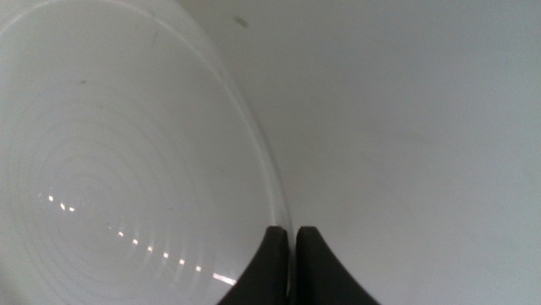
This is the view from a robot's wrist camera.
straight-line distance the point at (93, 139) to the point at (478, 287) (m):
0.184
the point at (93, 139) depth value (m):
0.146
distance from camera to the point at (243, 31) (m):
0.202
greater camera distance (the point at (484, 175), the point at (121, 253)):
point at (484, 175)
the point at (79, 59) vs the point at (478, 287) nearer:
point at (79, 59)
